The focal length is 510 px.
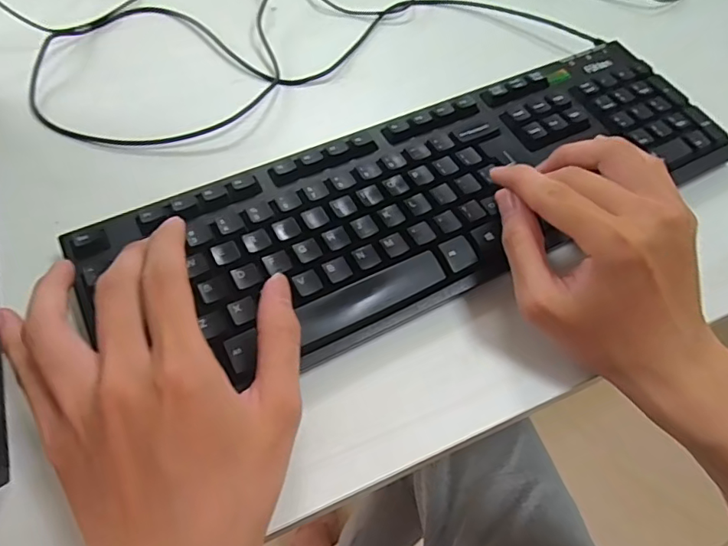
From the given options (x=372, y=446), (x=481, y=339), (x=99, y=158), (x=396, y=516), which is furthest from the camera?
(x=396, y=516)

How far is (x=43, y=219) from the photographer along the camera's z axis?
32.9cm

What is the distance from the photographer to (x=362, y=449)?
0.27 m

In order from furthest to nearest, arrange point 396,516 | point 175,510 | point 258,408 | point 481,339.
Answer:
point 396,516 → point 481,339 → point 258,408 → point 175,510

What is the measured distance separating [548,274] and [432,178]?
99mm

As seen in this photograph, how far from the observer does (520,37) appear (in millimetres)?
461

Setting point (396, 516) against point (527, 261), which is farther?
point (396, 516)

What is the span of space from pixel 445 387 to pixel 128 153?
0.27 metres

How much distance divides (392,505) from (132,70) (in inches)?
25.46

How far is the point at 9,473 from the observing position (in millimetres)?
247

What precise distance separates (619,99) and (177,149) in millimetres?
330

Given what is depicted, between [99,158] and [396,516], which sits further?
[396,516]

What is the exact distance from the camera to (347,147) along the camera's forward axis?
1.115 feet

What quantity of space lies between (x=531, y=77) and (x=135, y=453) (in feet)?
1.18

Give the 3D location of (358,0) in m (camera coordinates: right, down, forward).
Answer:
(-0.005, -0.281, 0.526)

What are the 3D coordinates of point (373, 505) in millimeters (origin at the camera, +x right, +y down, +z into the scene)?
(15, 340, 760)

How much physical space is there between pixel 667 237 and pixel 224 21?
0.39 m

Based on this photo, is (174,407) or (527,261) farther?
(527,261)

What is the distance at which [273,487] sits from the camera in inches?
8.70

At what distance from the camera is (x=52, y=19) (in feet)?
1.37

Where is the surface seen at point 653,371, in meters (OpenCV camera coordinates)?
(0.145, 0.049, 0.261)

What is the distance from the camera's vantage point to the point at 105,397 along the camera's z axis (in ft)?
0.66

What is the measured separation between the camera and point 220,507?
0.670 ft
